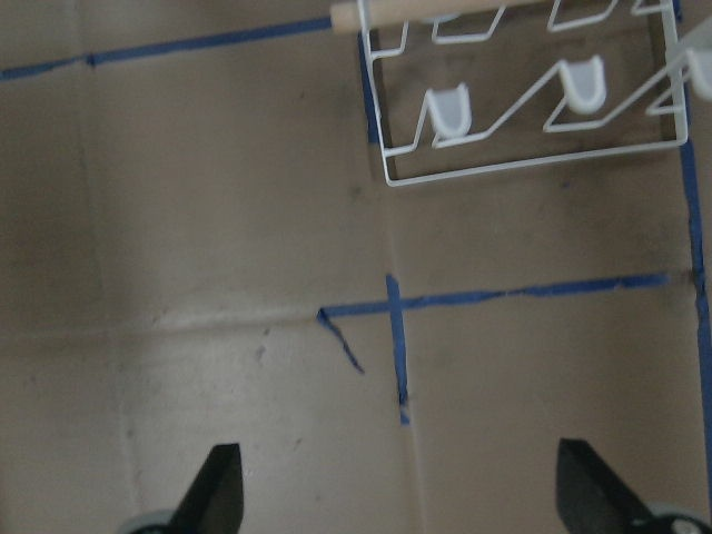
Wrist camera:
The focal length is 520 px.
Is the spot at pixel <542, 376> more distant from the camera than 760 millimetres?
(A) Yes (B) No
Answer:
B
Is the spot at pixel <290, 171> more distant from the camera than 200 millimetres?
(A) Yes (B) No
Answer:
A
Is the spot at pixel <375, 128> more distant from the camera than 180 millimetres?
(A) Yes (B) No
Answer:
A
